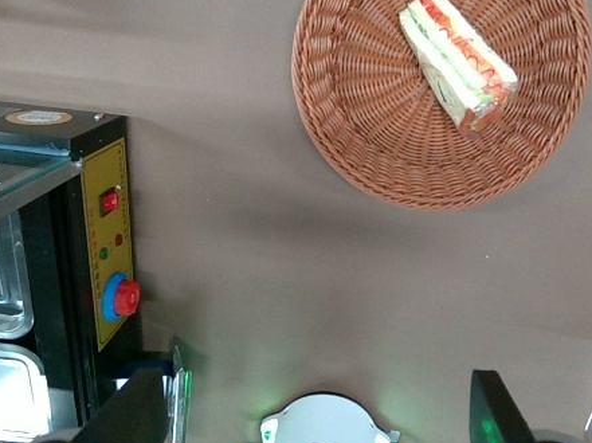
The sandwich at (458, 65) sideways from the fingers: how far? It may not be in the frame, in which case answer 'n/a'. 3.9 inches to the right.
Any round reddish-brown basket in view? Yes.
